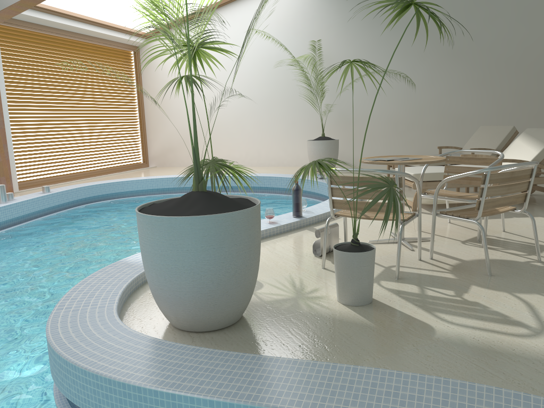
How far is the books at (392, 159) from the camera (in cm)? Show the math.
Opposite edges: (375, 159), (409, 159)
Actual span ≈ 28.2 cm
Span in the image = 409 - 375 = 34 px
Focal length ≈ 470 px
Distance from the camera = focal length × actual span / span in the image = 470 × 28.2 / 34 = 389.8 cm
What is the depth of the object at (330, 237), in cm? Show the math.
Opposite edges: (321, 225), (321, 256)
Actual span ≈ 25.0 cm
Span in the image = 256 - 225 = 31 px
Distance from the camera = focal length × actual span / span in the image = 470 × 25.0 / 31 = 379.0 cm
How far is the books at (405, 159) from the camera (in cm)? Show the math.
Opposite edges: (392, 160), (422, 158)
Actual span ≈ 23.8 cm
Span in the image = √((422 - 392)² + (160 - 158)²) = 30 px
Distance from the camera = focal length × actual span / span in the image = 470 × 23.8 / 30 = 372.9 cm
